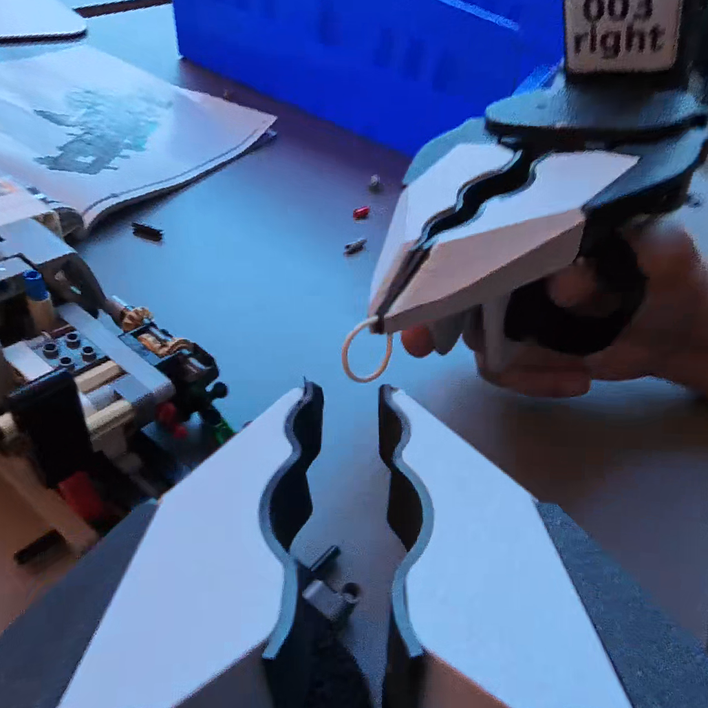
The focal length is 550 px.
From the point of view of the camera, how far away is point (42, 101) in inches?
15.84

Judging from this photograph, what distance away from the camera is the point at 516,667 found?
0.06m

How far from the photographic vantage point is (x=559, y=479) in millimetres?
252

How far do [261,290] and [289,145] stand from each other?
0.18 meters

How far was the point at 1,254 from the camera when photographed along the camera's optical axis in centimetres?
18.9

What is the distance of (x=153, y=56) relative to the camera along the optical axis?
1.669 feet

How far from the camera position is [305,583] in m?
0.18

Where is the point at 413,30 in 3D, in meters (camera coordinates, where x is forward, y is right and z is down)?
(0.423, 0.040, -0.208)

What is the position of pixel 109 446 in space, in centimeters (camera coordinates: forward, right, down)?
(18.5, -8.3, 3.4)

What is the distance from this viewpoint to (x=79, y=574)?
77mm

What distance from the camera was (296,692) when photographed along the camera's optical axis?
0.233 ft

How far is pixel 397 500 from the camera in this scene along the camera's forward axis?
105 millimetres

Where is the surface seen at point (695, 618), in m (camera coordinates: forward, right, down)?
(0.209, 0.140, 0.110)
